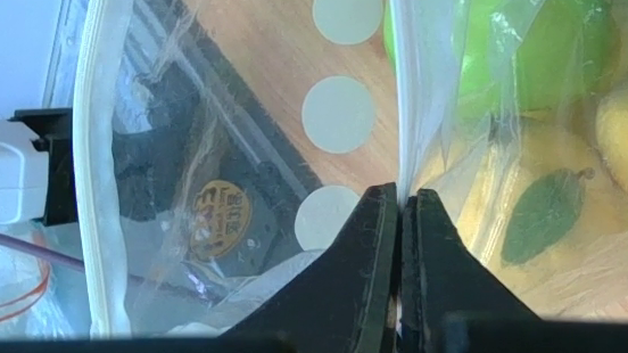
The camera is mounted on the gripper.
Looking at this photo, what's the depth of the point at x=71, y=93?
I'd estimate 82 cm.
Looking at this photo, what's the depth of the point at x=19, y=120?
I'd estimate 54 cm.
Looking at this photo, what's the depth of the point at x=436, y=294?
I'd estimate 9 cm.
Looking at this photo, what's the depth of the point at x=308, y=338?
I'd estimate 8 cm.
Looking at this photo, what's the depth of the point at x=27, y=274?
I'd estimate 80 cm.
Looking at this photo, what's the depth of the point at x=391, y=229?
I'd estimate 12 cm.
